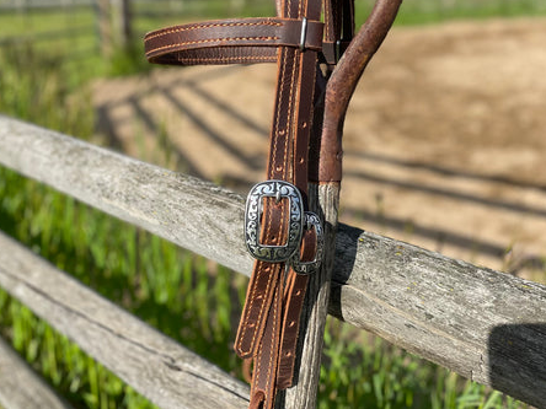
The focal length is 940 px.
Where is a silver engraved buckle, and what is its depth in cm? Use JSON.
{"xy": [257, 215], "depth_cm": 64.7}
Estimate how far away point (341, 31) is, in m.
0.72
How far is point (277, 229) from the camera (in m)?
0.65
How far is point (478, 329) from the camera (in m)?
0.70
